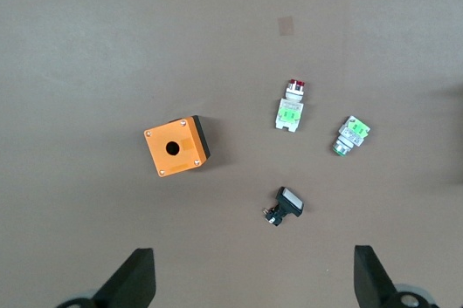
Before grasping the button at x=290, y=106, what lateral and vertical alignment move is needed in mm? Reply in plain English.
30 millimeters right and 61 millimeters up, roughly.

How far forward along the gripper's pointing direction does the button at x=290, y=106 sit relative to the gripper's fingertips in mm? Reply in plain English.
About 382 millimeters, forward only.

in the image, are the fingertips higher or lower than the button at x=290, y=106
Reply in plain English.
The fingertips are lower in the image.

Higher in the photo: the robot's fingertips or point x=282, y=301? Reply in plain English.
The robot's fingertips are higher in the photo.

